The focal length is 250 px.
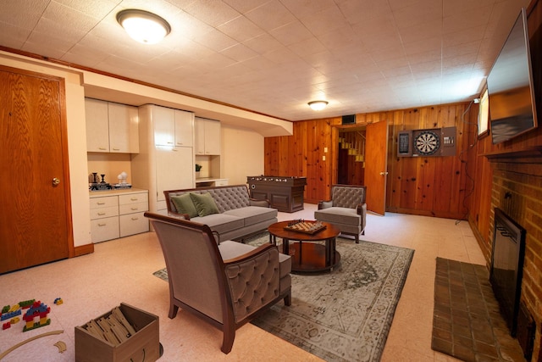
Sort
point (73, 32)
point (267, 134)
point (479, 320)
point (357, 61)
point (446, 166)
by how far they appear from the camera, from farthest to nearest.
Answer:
point (267, 134), point (446, 166), point (357, 61), point (73, 32), point (479, 320)

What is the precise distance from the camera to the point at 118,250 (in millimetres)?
3621

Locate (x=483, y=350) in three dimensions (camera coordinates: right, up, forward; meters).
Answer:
(1.46, -1.16, 1.70)

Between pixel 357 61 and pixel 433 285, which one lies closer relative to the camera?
pixel 433 285

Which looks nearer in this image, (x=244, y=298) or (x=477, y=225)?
(x=244, y=298)

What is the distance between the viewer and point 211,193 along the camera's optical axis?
4125 millimetres

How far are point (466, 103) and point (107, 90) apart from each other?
6.75 metres

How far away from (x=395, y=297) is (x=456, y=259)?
1.55 metres

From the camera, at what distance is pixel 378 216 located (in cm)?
574

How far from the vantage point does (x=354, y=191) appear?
15.0 ft

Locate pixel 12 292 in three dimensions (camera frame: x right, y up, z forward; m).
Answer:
(-2.57, -1.11, 2.46)

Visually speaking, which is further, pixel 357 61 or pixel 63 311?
pixel 357 61

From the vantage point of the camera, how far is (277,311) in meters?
2.14

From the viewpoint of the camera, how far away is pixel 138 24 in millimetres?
2166

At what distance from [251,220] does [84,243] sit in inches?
92.9

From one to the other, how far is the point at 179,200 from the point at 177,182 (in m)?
1.52

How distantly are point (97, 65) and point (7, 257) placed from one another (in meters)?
2.57

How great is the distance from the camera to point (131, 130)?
465 centimetres

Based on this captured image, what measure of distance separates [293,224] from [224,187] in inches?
64.1

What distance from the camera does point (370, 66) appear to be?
3.32m

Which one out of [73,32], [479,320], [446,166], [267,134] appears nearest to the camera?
[479,320]

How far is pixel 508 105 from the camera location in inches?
75.2

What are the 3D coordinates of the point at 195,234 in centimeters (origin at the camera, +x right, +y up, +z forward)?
(-49, -34, 159)
